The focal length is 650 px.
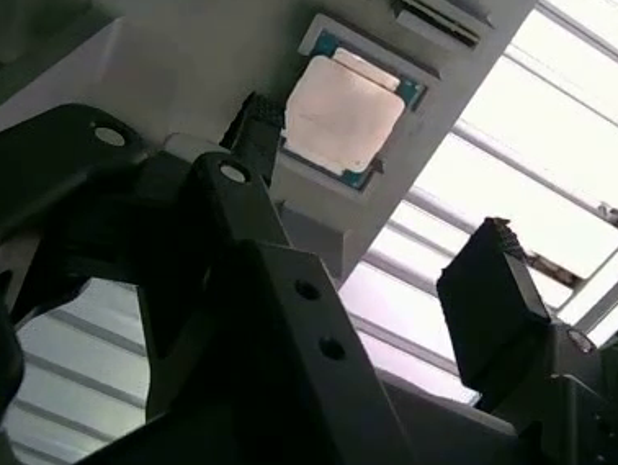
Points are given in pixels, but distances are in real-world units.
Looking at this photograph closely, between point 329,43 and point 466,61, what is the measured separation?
0.189ft

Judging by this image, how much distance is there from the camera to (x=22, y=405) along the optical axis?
0.393 meters

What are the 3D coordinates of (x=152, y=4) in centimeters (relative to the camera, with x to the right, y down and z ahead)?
(-6.2, -9.1, 25.8)

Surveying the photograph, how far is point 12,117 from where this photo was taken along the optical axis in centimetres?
19.1

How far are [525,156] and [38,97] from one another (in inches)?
7.94

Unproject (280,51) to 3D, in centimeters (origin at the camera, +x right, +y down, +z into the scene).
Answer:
(-1.2, -7.4, 26.5)

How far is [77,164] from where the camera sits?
0.097 m

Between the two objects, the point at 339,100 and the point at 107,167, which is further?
the point at 339,100

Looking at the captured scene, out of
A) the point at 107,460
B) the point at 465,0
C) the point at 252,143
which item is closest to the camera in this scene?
the point at 107,460

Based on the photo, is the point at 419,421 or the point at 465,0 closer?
the point at 419,421

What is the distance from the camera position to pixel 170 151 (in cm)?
12.1

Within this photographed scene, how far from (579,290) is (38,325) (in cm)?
28.9

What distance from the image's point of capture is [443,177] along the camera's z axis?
0.975ft

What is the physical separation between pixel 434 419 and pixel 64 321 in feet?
1.014

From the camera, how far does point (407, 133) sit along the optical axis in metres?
0.278

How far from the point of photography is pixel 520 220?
30.7 centimetres

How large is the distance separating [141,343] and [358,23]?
212mm

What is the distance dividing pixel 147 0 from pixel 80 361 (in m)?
0.210

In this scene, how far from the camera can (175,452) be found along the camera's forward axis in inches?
2.74

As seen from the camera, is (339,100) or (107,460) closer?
(107,460)

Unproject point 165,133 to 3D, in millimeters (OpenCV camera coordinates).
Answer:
(-63, -44, 287)

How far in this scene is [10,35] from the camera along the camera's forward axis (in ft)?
0.879

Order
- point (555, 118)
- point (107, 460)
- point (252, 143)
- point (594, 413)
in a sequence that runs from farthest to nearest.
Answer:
point (555, 118) > point (252, 143) > point (594, 413) > point (107, 460)
